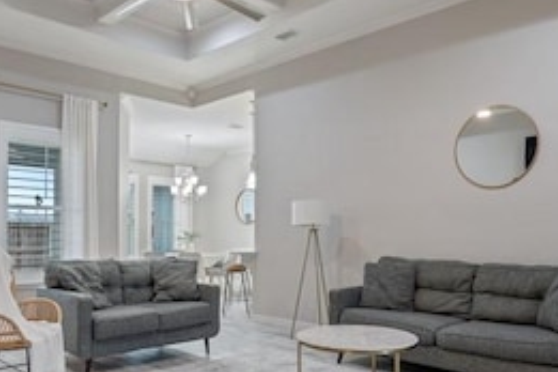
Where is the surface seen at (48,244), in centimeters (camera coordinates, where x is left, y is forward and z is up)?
(267, 583, -71)

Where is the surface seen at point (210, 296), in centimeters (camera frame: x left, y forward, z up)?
(64, 465, -104)

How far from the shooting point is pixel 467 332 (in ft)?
11.5

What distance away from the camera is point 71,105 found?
19.7 ft

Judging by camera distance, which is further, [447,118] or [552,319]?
[447,118]

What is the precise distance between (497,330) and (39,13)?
4.85 meters

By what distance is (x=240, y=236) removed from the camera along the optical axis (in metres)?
10.9

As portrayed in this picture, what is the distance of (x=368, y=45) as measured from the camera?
5480mm

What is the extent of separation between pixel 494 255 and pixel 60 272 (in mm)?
3615

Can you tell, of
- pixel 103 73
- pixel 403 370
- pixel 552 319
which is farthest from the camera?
pixel 103 73

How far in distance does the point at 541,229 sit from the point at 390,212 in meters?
1.37

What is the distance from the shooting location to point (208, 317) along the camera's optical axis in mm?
4533

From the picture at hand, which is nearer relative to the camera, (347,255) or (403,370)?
(403,370)

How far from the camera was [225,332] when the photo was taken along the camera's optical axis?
5.59 metres

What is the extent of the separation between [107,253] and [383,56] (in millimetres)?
3801

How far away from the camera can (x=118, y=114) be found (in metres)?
6.52

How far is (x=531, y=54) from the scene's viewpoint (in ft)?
14.2

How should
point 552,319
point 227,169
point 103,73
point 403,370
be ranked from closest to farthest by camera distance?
point 552,319 → point 403,370 → point 103,73 → point 227,169

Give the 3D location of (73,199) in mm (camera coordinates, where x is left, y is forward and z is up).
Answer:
(2380, 5910, -201)

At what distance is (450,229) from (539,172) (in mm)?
856

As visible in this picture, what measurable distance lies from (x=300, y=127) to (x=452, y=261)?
2394mm

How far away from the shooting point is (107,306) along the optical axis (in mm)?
4247

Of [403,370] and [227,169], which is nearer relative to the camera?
[403,370]
